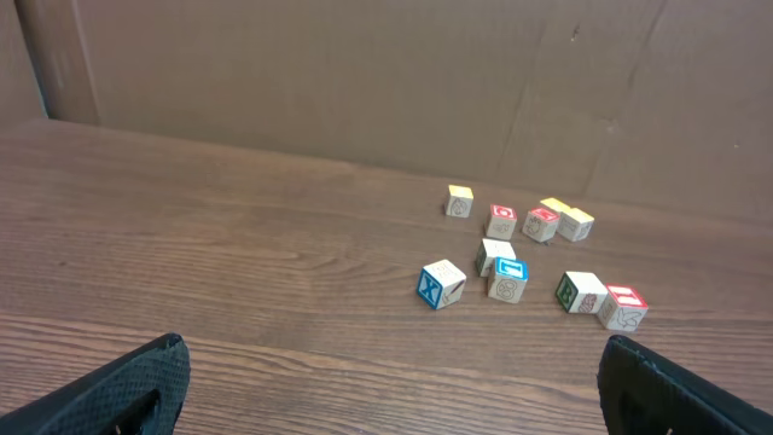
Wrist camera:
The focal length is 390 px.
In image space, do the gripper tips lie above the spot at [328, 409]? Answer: Yes.
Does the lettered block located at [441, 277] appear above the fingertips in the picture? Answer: Yes.
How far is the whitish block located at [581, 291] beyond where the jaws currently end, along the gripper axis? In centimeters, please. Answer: About 22.8 centimeters along the axis.
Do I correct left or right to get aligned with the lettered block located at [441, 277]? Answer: Right, no doubt.
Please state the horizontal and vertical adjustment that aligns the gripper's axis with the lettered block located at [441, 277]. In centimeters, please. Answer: In the gripper frame, pointing the fingers straight at the lettered block located at [441, 277] calls for a shift of 4.8 centimeters to the right and 13.0 centimeters down.
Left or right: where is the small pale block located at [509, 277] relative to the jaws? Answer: Easy: right.
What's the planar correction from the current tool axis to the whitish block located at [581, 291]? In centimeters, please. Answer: To line the gripper up with the whitish block located at [581, 291] in its own frame, it should move 18.1 centimeters to the right and 15.0 centimeters down.
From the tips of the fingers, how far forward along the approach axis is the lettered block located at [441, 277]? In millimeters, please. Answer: Around 222 millimeters forward.
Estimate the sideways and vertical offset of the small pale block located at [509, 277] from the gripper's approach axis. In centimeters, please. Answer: It's 11.4 centimeters to the right and 14.0 centimeters down.
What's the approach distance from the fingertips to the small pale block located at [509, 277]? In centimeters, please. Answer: 23.6 centimeters along the approach axis.
